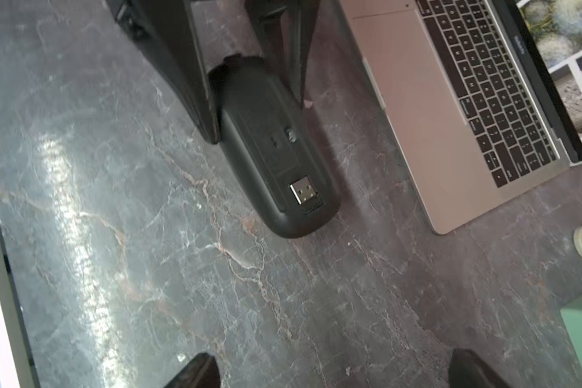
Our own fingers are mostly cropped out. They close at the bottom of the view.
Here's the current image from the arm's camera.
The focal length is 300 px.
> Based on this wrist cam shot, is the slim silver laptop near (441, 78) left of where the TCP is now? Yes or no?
no
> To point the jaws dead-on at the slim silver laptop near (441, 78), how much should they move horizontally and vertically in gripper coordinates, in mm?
Move 117 millimeters right and 53 millimeters up.
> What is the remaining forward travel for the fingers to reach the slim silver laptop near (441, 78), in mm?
Around 284 millimeters forward.
